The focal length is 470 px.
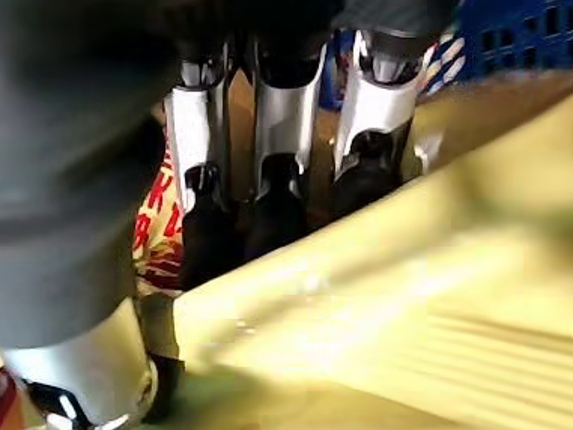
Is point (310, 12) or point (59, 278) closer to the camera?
point (59, 278)

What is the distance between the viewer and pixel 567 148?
11.1 centimetres

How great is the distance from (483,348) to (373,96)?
5.9cm

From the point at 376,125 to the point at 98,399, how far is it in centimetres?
8.6

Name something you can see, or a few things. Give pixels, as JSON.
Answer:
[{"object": "yellow foil", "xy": [460, 405]}]

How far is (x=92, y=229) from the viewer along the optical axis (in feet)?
0.194

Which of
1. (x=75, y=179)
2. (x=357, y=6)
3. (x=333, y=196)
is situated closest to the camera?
(x=75, y=179)

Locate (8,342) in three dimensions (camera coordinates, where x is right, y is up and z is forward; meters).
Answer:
(-0.044, -0.020, 0.068)

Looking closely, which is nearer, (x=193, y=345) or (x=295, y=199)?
(x=193, y=345)

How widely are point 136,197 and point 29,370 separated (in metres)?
0.039

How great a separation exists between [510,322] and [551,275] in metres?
0.011

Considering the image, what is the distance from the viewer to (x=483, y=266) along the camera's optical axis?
0.096m

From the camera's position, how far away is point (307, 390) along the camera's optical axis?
0.096 m

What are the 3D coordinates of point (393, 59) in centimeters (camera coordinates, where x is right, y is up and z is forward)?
(2.1, 3.1, 11.1)

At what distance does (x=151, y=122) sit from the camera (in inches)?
2.68

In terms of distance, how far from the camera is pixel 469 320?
0.097 metres

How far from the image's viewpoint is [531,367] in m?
0.090

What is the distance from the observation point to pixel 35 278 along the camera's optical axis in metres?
0.059
